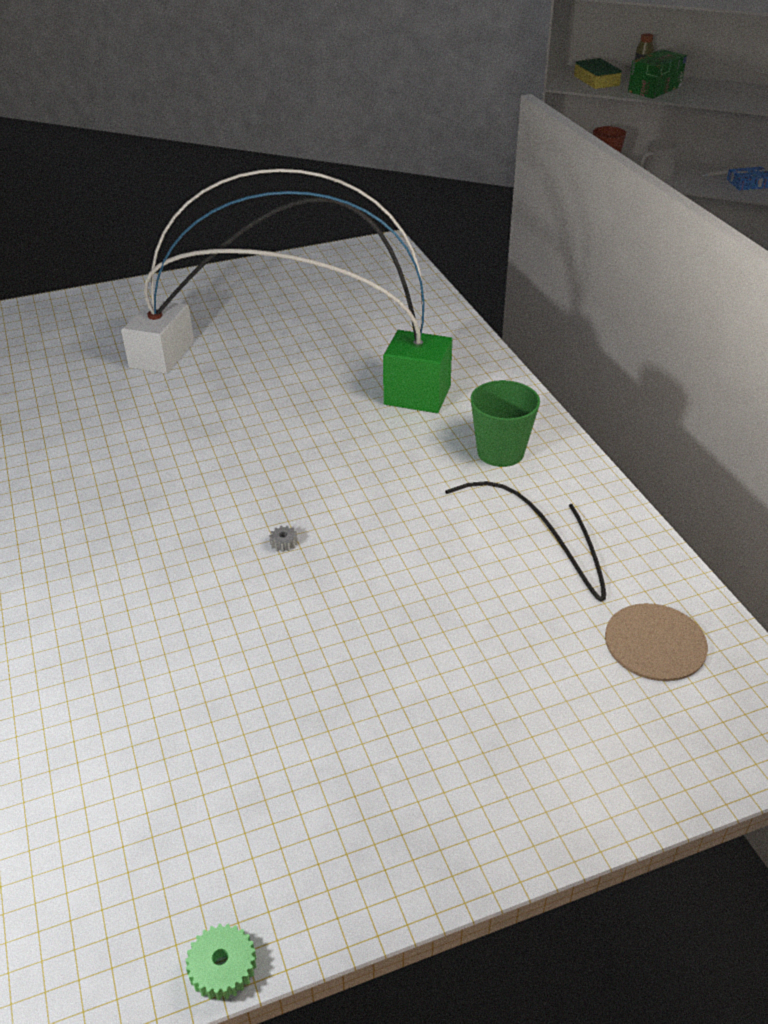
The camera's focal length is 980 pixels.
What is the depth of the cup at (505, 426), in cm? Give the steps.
Physical size ≈ 10.9 cm
Edges: (505, 380), (505, 466)
Size in pixels = 466 - 380 = 86 px
Distance = focal length · physical size / size in pixels = 980 · 10.9 / 86 = 124.2 cm
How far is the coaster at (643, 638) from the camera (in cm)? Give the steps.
Physical size ≈ 10.1 cm
Edges: (607, 626), (705, 658)
Size in pixels = √((705 - 607)² + (658 - 626)²) = 103 px
Distance = focal length · physical size / size in pixels = 980 · 10.1 / 103 = 96.1 cm
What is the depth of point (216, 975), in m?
0.741
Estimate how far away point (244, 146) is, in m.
3.834
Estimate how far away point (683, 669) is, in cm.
97.3
